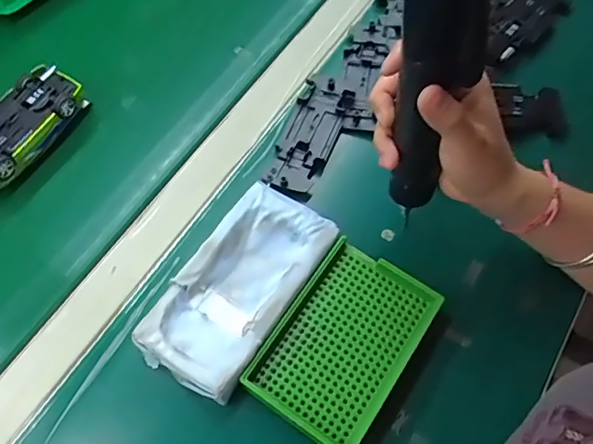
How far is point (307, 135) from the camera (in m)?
0.449
